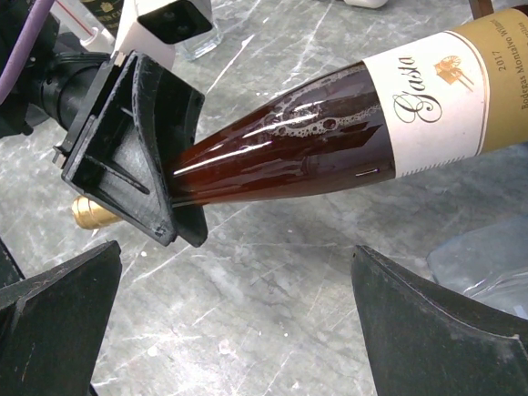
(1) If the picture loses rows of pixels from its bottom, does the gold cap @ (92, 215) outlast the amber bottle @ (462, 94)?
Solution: no
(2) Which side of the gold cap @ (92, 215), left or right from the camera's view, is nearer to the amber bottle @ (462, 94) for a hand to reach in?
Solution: right
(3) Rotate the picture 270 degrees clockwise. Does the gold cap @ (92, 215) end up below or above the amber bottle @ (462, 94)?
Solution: below
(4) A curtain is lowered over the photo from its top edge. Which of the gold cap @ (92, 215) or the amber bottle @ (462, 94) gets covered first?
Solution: the amber bottle
